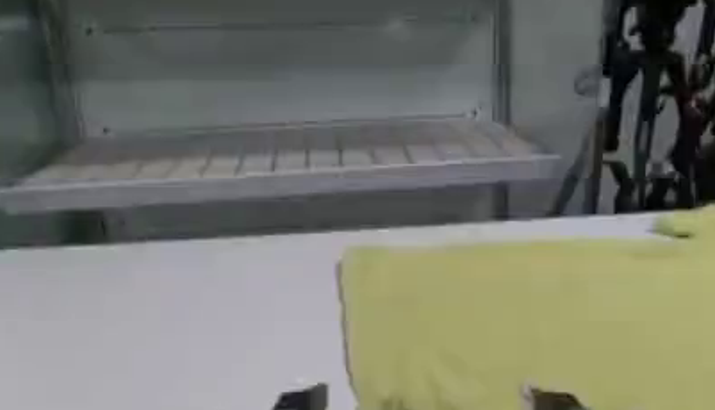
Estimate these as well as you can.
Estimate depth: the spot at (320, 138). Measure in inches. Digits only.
46.3
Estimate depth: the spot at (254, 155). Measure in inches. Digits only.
42.5
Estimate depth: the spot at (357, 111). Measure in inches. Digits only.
51.2
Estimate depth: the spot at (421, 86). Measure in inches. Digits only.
50.8
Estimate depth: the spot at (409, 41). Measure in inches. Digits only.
49.7
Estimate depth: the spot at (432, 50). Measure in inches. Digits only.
50.0
